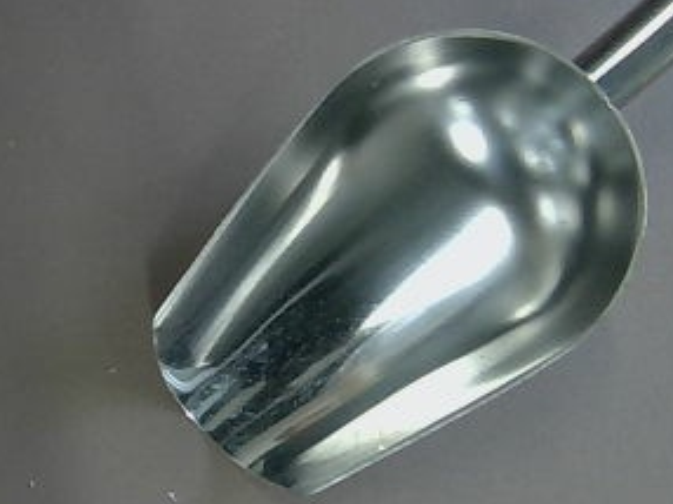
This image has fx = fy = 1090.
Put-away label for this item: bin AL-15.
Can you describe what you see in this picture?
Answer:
A shiny, empty metal scoop lies on a plain grey surface, with its handle running out of view at the upper right.
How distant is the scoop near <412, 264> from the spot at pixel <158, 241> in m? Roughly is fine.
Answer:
The distance is about 0.08 m.
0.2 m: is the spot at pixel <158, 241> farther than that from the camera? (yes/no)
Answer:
yes
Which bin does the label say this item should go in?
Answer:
The label says it should go in bin AL-15.
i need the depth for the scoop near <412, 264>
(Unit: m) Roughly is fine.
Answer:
Somewhere near 0.32 m.
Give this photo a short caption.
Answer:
Shiny metal scoop on grey
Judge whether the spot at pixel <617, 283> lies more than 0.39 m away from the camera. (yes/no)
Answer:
no
